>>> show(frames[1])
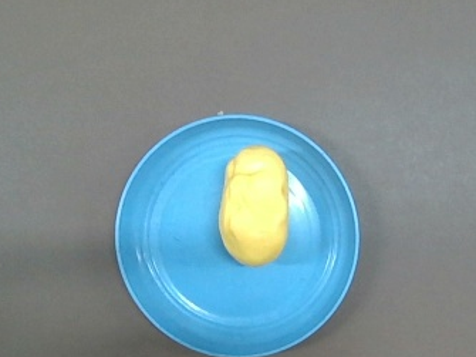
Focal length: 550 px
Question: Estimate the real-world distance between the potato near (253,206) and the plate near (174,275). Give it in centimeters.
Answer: 10cm.

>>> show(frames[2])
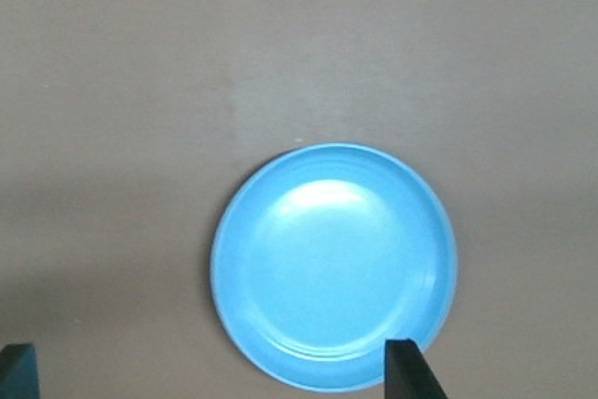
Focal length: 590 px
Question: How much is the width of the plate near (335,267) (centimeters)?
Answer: 20cm.

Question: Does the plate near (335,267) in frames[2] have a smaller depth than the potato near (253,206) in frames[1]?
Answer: No.

